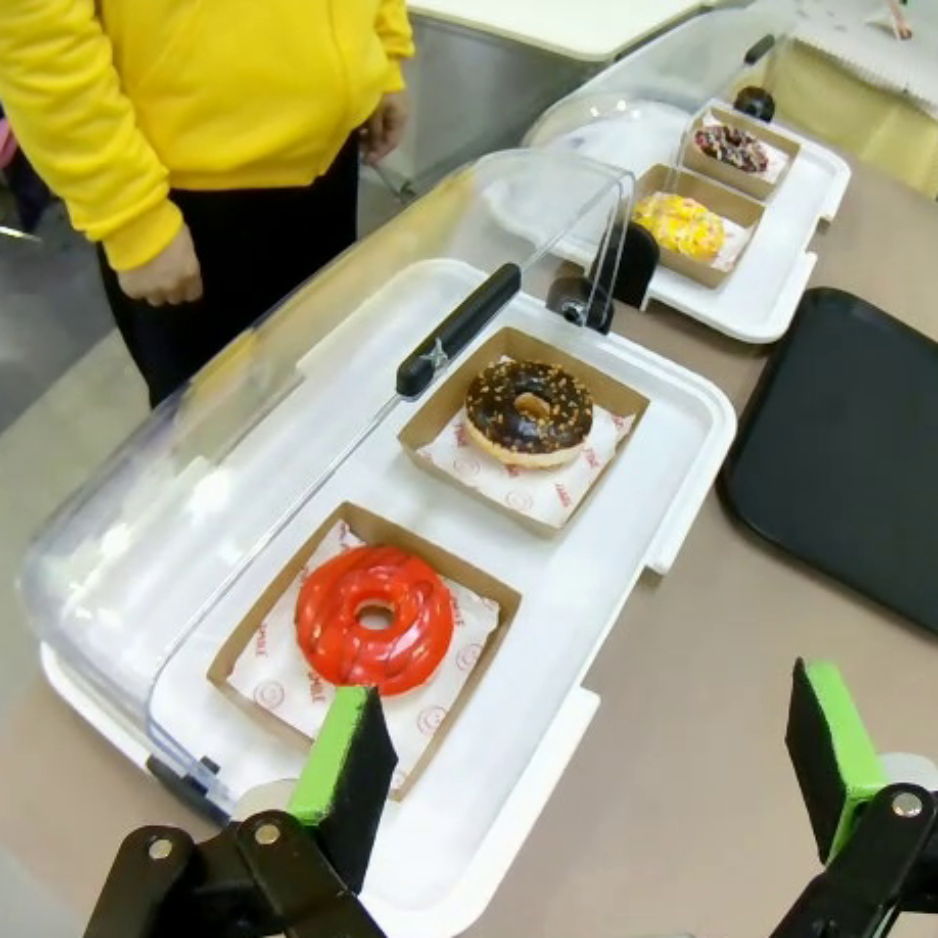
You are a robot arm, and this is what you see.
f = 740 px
Picture-wise, is the chocolate donut at column 528, row 411 up or down from the white display tray at column 446, row 840?
up
To bring the chocolate donut at column 528, row 411 to the black tray at column 869, row 466, is the motion to the right or to the left in the image?
right
Robot gripper fingers open to 160 millimetres: is the chocolate donut at column 528, row 411 too wide to fit between them?
nope
Compared with the black tray at column 869, row 466, is the white display tray at column 446, row 840 farther from the camera or closer to it?
closer
Imagine the robot picked up the black tray at column 869, row 466 and placed it at the red-glazed donut at column 397, row 657. Would it have moved the object closer to the camera or farther from the camera?
closer
To place the black tray at column 869, row 466 at the white display tray at column 446, row 840, which direction across the image would it travel, left or right?
left
